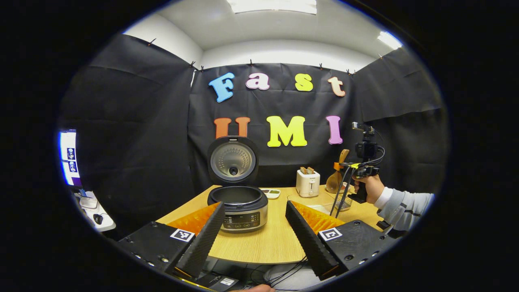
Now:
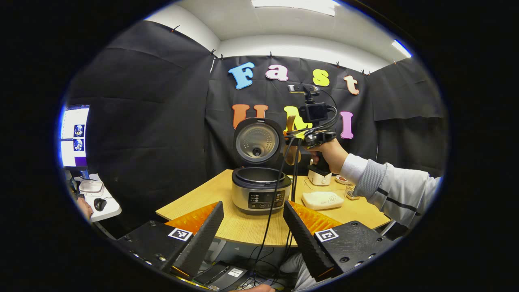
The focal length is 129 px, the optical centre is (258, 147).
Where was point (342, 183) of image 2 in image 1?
[331, 192]
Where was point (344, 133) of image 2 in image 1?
[332, 138]
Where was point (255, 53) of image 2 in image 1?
[235, 62]
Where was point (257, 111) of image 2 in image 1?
[239, 124]
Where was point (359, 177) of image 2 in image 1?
moved
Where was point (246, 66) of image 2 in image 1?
[226, 77]
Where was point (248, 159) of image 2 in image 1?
[225, 178]
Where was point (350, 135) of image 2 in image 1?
[339, 140]
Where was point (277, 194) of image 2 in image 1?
[252, 215]
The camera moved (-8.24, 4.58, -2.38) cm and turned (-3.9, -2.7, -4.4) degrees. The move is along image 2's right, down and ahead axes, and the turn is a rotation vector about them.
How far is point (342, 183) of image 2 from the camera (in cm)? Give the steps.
In image 1: (331, 192)
Lens distortion: too large to triangulate
Depth ≈ 71.1 cm
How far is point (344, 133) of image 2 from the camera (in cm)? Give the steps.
In image 1: (332, 138)
Lens distortion: too large to triangulate
Depth ≈ 95.2 cm
